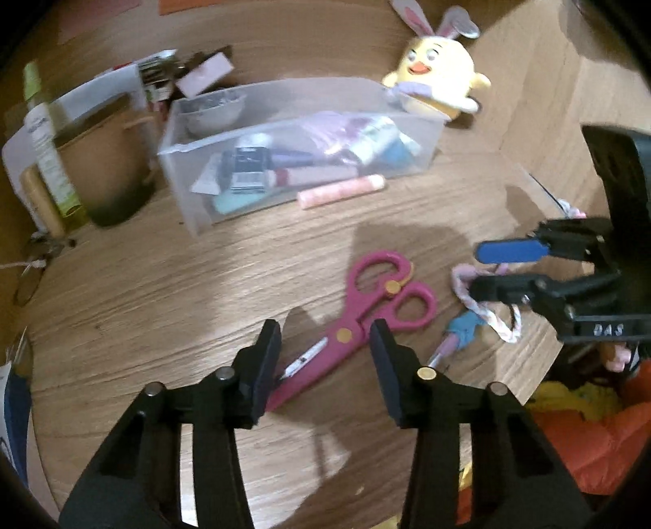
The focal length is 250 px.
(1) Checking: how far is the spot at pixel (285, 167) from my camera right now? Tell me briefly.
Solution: Roughly 17.4 cm.
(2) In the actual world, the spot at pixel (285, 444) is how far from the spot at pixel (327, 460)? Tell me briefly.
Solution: Just about 2.2 cm.
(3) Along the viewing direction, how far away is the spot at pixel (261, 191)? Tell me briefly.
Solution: Around 18.2 cm.
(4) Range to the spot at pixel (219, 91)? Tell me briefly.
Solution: Roughly 21.5 cm from the viewpoint.
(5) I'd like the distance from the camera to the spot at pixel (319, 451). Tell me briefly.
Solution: Looks like 9.7 cm.
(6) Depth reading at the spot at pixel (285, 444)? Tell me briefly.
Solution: About 9.8 cm.
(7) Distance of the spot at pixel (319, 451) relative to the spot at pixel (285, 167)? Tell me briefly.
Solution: About 18.2 cm apart.
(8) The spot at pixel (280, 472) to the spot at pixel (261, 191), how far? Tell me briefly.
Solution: It's about 18.4 cm.
